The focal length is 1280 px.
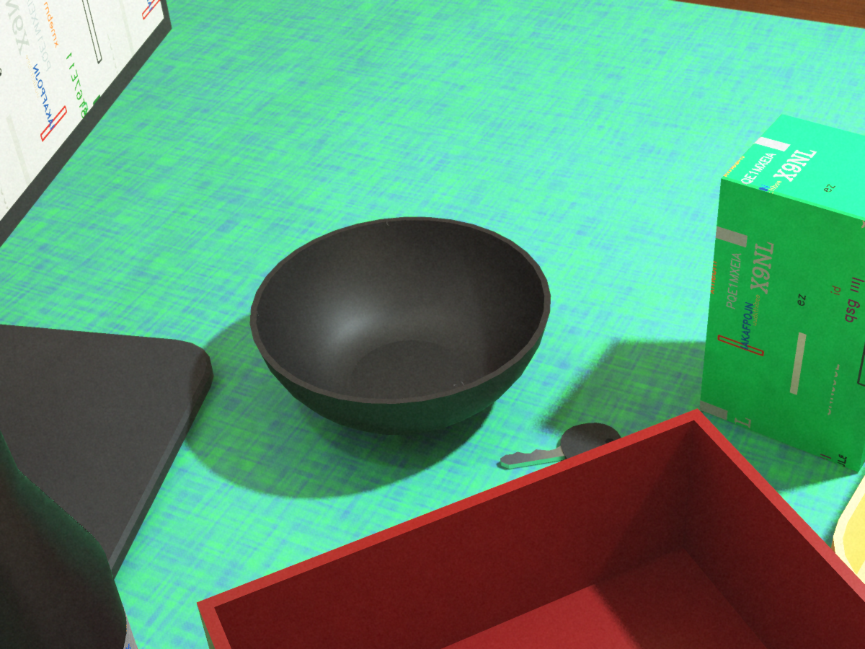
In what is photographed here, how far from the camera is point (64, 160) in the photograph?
24.91 inches

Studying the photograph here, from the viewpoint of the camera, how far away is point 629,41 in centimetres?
88.8

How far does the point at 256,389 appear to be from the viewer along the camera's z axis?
628 millimetres

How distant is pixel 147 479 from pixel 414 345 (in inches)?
5.89

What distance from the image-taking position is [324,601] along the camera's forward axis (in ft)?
1.484

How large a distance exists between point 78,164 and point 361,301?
0.851 feet

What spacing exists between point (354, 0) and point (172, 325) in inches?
15.45

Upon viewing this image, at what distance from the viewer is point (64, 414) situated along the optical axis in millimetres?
607

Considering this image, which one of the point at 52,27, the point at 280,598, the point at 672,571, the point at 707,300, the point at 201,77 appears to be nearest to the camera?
the point at 280,598

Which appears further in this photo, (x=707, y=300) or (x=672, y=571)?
(x=707, y=300)

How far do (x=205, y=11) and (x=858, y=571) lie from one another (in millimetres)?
662

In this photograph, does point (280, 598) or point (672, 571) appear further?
point (672, 571)

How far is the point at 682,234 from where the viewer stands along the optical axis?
70.7 centimetres

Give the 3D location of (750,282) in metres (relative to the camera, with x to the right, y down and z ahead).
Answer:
(0.134, -0.018, 0.537)

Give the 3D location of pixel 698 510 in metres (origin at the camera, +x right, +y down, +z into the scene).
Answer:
(0.105, 0.073, 0.506)

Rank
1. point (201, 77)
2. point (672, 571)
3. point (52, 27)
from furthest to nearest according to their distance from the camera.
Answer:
point (201, 77) → point (52, 27) → point (672, 571)

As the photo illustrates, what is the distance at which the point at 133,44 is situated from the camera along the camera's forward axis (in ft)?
2.287

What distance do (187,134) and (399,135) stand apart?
0.139 metres

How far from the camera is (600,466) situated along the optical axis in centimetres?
47.7

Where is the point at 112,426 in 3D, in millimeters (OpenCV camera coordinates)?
(-150, 48, 599)

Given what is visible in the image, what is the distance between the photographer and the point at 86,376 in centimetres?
62.9

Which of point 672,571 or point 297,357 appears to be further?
point 297,357

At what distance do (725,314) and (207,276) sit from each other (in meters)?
0.293
